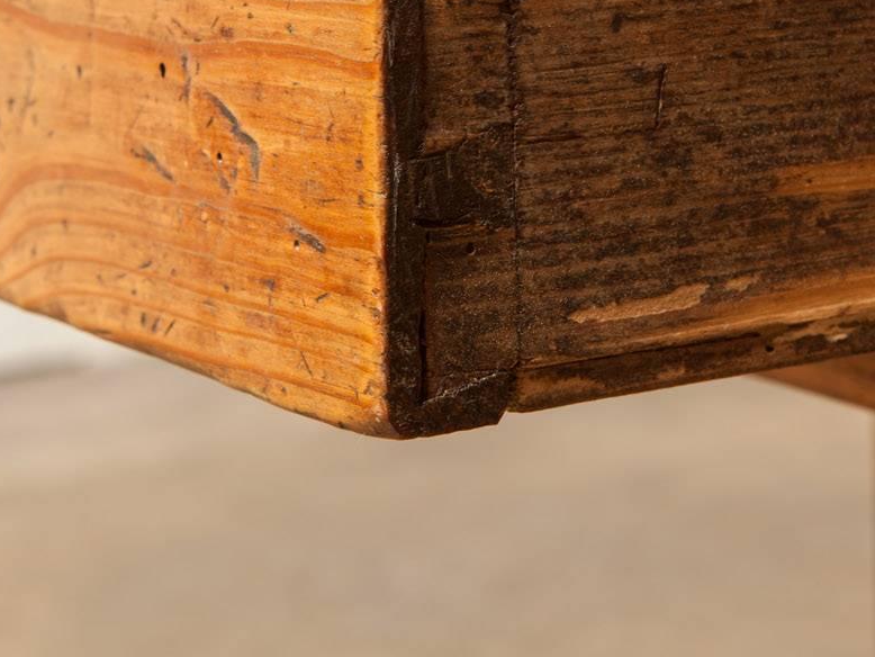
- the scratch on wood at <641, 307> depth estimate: 80.5 cm.
